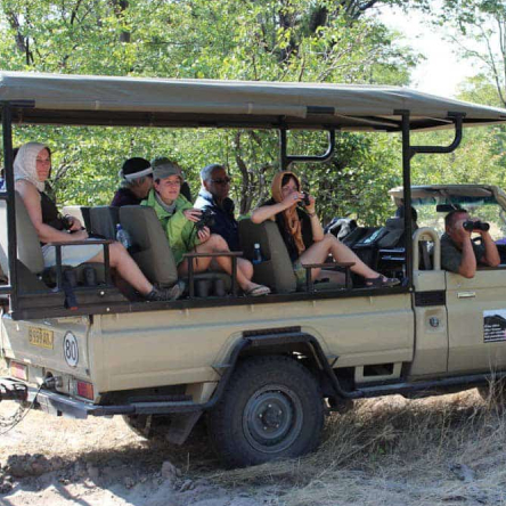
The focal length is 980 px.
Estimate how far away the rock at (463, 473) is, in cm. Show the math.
Opposite edges: (453, 464), (472, 481)
Actual size ~ 15.5 cm
Size in the image = sqrt((472 - 453)**2 + (481 - 464)**2) = 25 px
Depth = focal length * actual size / size in the image = 980 * 15.5 / 25 = 607.6 cm
